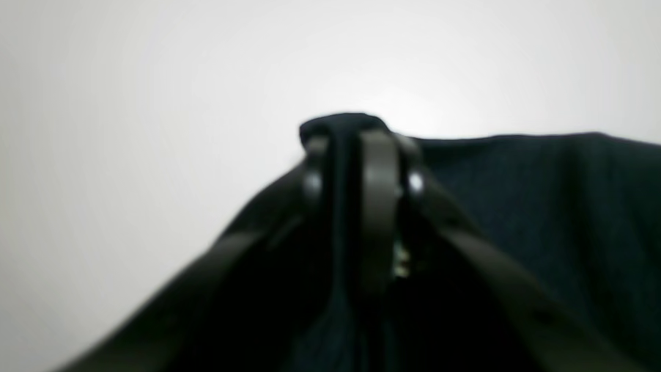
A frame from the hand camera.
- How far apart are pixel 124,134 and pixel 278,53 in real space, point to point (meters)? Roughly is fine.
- 0.06m
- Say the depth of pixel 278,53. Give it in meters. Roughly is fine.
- 0.14m
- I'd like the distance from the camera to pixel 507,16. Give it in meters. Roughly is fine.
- 0.14m
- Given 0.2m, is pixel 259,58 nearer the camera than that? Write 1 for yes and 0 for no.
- 1
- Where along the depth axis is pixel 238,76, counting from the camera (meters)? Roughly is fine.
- 0.14m
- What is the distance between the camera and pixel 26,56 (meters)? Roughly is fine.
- 0.15m
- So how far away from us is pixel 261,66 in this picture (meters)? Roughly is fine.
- 0.14m
